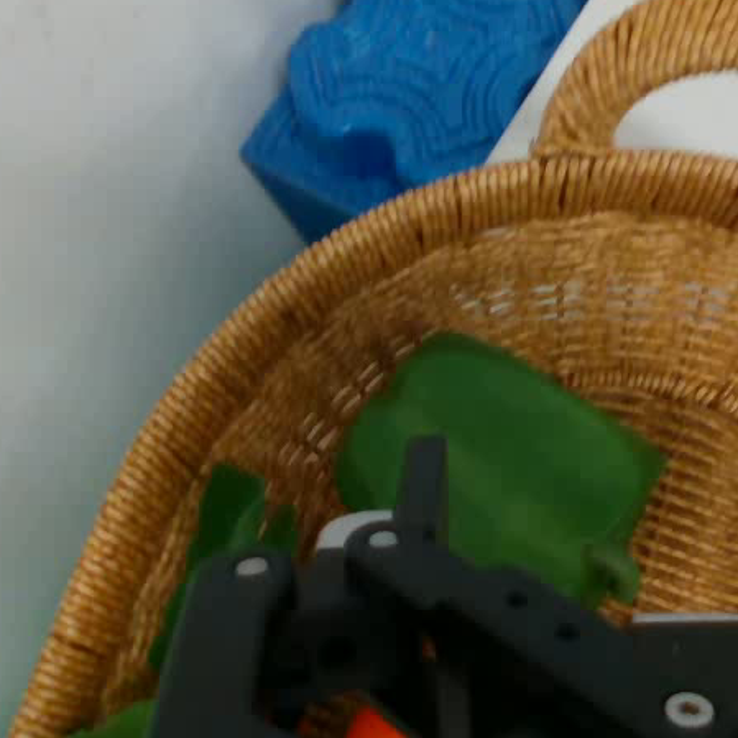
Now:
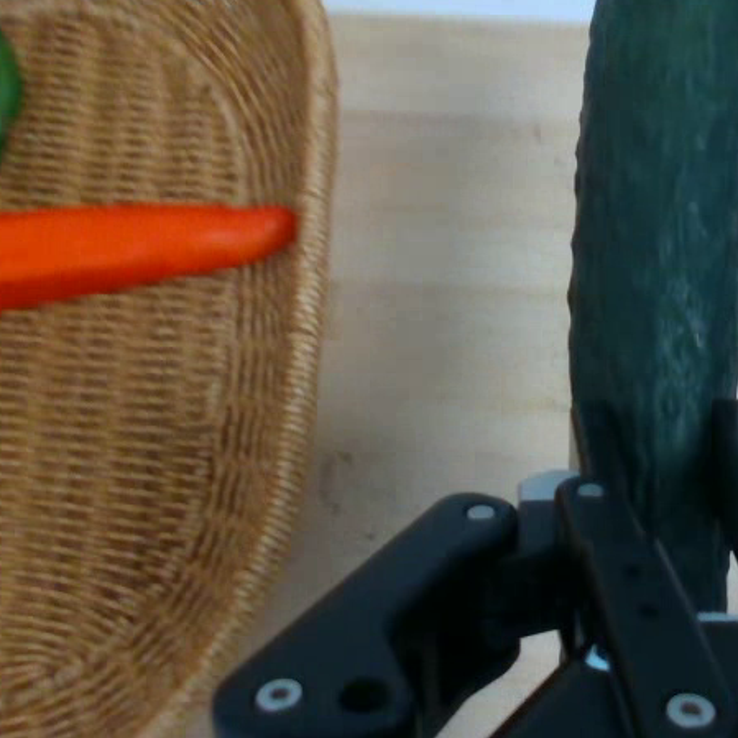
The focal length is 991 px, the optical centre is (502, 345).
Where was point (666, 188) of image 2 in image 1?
out of view
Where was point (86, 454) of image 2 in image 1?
out of view
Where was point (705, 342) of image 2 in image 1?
out of view
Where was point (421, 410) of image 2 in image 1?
out of view
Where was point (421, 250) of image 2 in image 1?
out of view
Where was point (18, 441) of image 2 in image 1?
out of view
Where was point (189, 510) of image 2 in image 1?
out of view
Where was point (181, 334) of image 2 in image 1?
out of view
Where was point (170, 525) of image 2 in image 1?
out of view
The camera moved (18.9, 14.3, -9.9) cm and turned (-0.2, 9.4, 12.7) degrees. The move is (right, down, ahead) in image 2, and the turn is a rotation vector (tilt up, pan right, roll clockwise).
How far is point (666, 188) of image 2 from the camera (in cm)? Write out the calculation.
In image 1: out of view, so can't triangulate
Estimated depth ≈ 17.7 cm
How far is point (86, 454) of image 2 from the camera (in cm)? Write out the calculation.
In image 1: out of view, so can't triangulate
Estimated depth ≈ 36.3 cm
